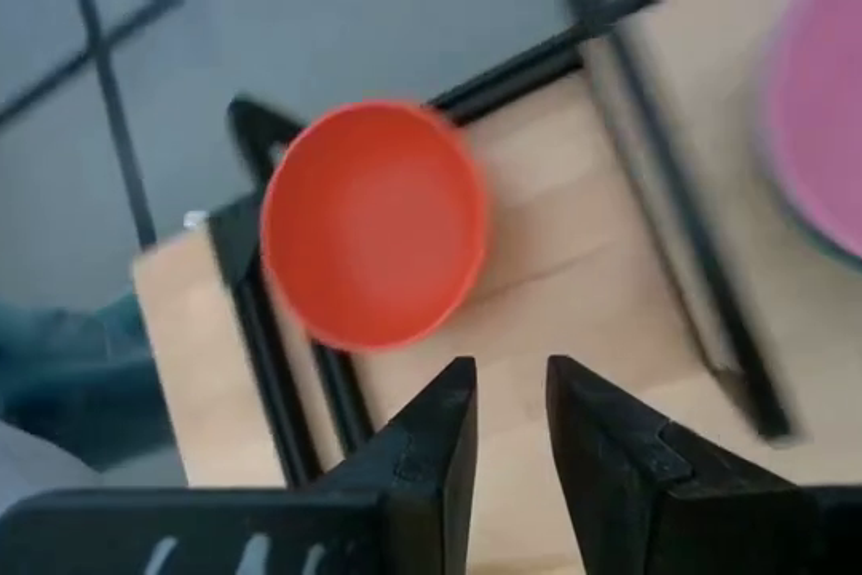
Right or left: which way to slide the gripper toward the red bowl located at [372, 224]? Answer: left
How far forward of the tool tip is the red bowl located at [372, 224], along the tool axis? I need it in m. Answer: 0.271 m
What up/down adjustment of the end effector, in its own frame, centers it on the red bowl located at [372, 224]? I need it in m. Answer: down by 0.026 m
